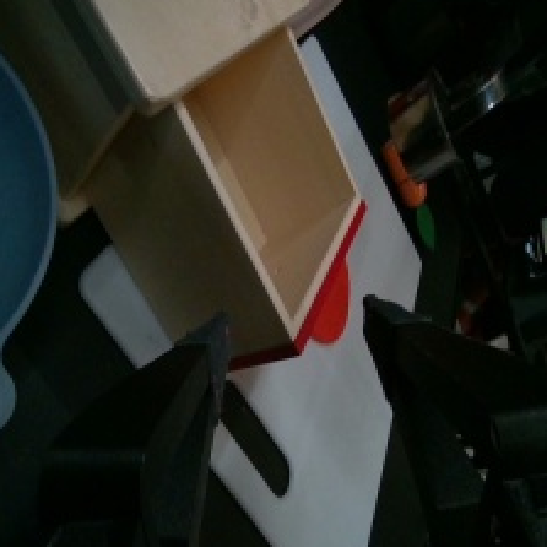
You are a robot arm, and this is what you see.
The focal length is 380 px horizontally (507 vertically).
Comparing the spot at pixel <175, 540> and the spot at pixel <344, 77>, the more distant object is the spot at pixel <344, 77>.
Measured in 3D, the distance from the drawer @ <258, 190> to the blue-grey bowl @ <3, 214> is 17 centimeters.
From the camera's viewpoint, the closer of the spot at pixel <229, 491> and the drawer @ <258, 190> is the spot at pixel <229, 491>.
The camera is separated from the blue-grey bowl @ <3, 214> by 17 centimeters.
